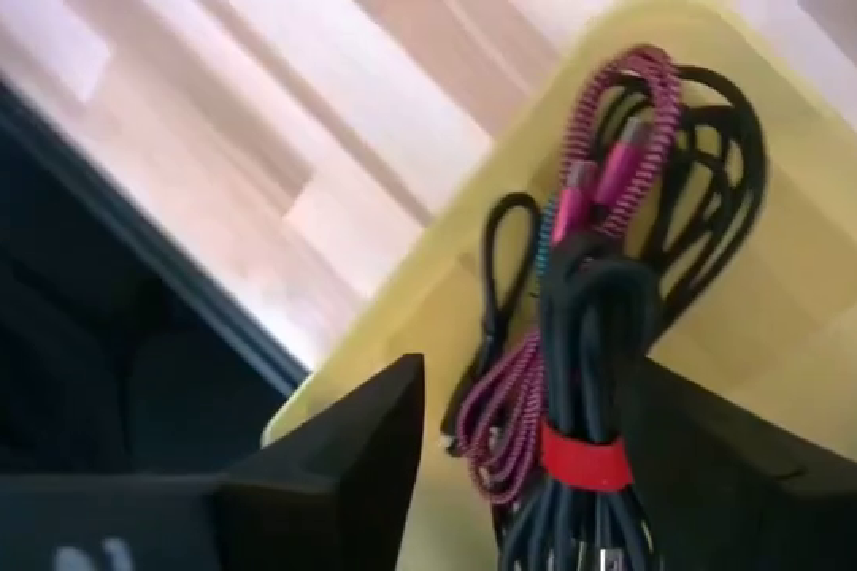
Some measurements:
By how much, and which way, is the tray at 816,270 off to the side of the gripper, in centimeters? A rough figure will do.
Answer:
Right 10 cm
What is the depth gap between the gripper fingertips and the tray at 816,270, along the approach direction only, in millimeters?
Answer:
About 58 mm
